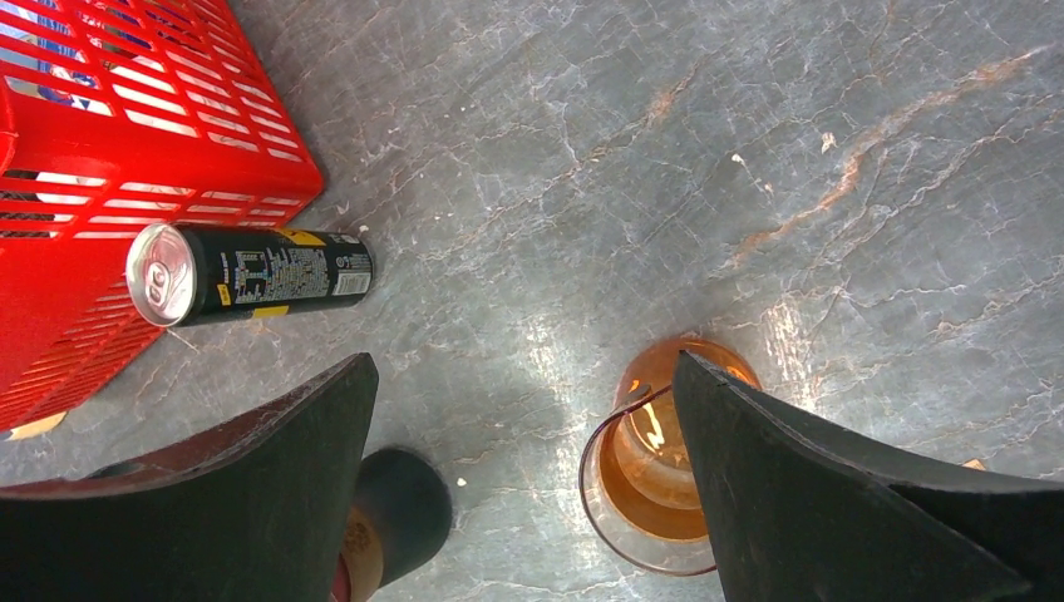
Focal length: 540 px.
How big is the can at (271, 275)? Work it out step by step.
Real size ≈ 14.6 cm
Edge pixels: (126, 275), (372, 275)
Size in the image = 372 − 126 = 246 px
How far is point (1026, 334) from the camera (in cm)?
27.5
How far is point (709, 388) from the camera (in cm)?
12.1
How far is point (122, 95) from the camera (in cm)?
27.4
